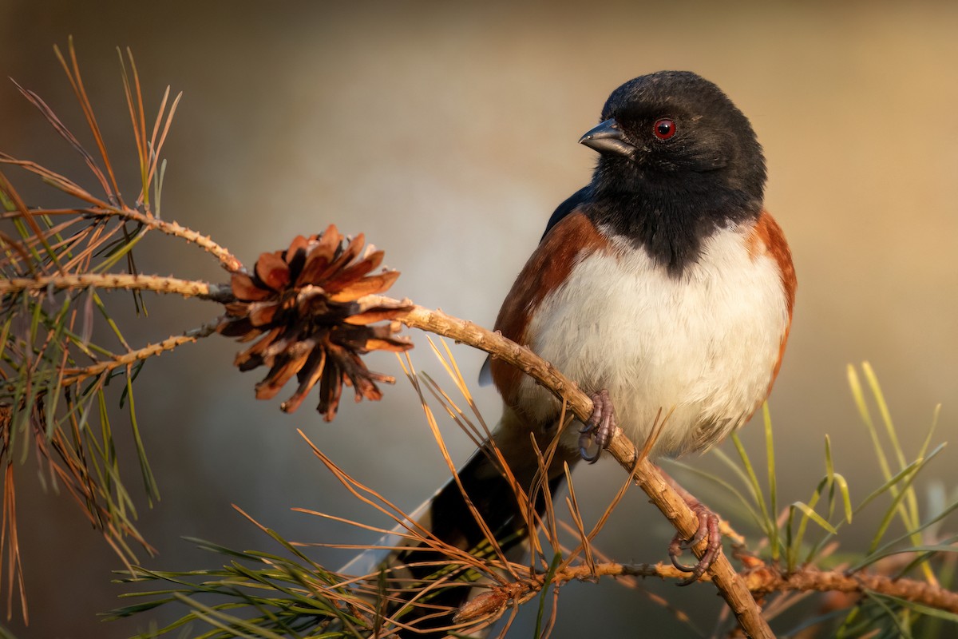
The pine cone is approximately 3.8 cm in width.
